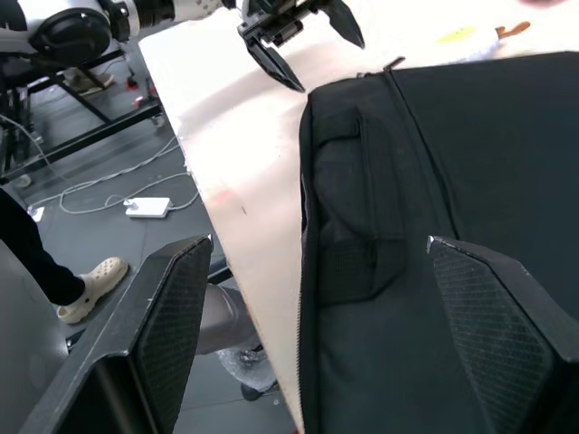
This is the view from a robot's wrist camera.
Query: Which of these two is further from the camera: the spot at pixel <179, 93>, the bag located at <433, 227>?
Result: The spot at pixel <179, 93>, by depth.
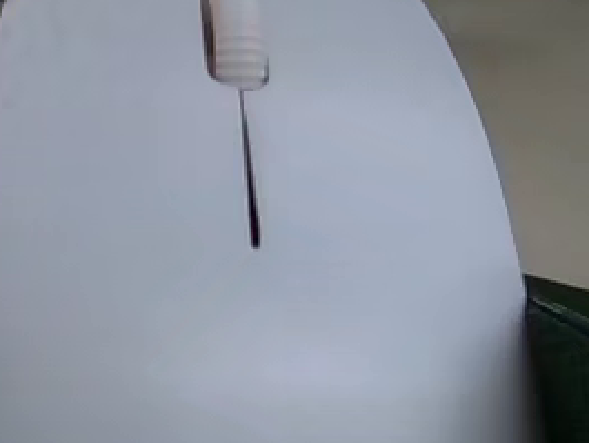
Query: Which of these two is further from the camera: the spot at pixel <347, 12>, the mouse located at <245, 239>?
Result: The spot at pixel <347, 12>, by depth.
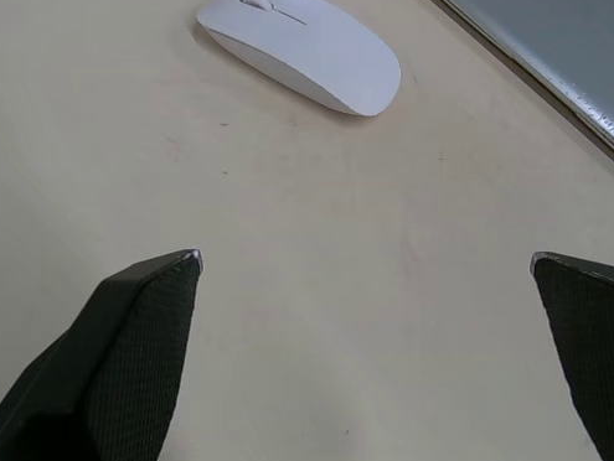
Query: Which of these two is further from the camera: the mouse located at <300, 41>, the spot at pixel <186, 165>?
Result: The mouse located at <300, 41>, by depth.
